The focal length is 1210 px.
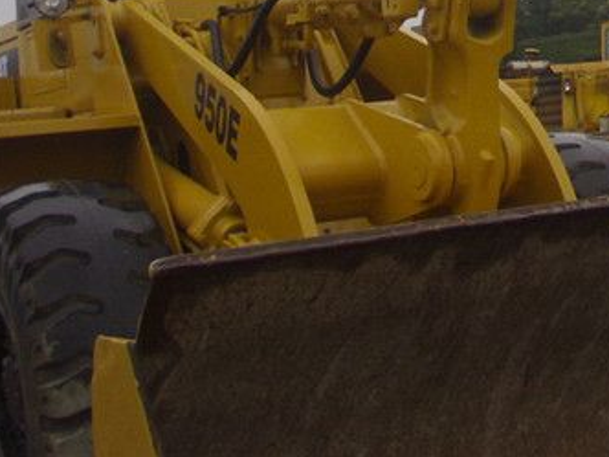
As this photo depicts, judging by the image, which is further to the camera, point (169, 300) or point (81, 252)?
point (81, 252)

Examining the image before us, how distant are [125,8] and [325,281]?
2092 millimetres

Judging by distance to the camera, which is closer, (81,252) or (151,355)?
(151,355)

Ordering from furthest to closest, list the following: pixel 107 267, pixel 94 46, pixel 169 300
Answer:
pixel 94 46 → pixel 107 267 → pixel 169 300

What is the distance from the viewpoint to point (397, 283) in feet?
9.42

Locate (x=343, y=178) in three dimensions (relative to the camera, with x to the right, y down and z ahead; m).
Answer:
(0.13, -0.17, 4.03)

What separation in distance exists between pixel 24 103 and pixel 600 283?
3.23 m

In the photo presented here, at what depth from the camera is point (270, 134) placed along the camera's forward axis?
3.70m

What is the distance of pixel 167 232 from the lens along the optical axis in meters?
4.18

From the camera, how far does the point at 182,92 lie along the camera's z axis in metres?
4.17

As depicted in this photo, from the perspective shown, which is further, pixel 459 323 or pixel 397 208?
pixel 397 208

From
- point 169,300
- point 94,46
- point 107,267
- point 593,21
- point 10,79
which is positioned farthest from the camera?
point 593,21

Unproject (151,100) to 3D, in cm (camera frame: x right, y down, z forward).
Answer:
(-58, -49, 458)

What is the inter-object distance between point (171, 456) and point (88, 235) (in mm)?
1186

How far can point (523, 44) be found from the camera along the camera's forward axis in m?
33.9

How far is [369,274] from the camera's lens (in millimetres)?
2819

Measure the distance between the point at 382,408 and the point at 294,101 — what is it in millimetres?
1933

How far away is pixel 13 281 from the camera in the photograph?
3.84 meters

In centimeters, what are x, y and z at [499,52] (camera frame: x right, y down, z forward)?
(62, -56, 382)

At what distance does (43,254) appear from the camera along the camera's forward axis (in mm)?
3776

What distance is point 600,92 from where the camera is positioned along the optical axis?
1650cm

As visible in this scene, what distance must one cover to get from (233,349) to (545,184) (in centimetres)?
170

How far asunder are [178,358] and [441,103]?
61.8 inches
